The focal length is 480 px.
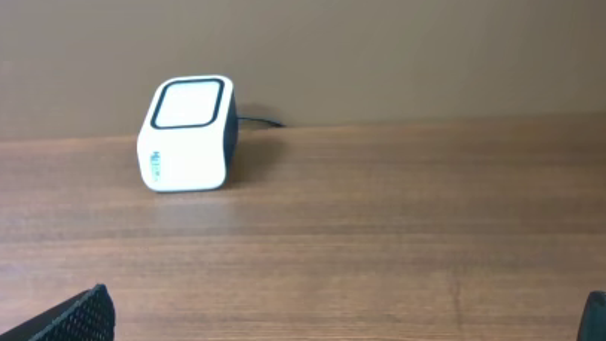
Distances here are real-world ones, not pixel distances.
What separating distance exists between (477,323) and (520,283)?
0.06 meters

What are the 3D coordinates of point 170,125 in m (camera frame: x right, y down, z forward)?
(-0.137, -0.048, 0.518)

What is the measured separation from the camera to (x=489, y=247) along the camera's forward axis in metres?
0.39

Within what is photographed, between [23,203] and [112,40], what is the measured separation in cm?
21.9

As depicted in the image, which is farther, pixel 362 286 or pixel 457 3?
pixel 457 3

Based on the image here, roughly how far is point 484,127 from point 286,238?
311 mm

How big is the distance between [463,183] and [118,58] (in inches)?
17.85

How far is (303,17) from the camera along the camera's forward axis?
57.9 cm

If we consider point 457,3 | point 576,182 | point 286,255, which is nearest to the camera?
point 286,255

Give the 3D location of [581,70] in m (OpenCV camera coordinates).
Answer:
(0.354, -0.126, 0.576)

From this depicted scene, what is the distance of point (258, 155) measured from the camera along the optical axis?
0.59m

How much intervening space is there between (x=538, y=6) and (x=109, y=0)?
1.701 ft

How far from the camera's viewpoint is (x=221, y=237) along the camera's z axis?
44.8cm

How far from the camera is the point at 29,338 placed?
78mm

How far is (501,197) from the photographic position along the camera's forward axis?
0.45 m

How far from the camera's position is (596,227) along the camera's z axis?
0.40 meters

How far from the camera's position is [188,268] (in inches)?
16.34

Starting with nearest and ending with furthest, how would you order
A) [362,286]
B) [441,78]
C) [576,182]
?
[362,286], [576,182], [441,78]

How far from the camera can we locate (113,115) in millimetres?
671

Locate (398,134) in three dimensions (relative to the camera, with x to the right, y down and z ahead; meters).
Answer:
(0.120, -0.045, 0.598)

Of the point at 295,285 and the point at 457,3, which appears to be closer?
the point at 295,285

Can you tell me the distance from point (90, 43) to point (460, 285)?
0.53 meters

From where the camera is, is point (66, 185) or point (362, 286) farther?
point (66, 185)
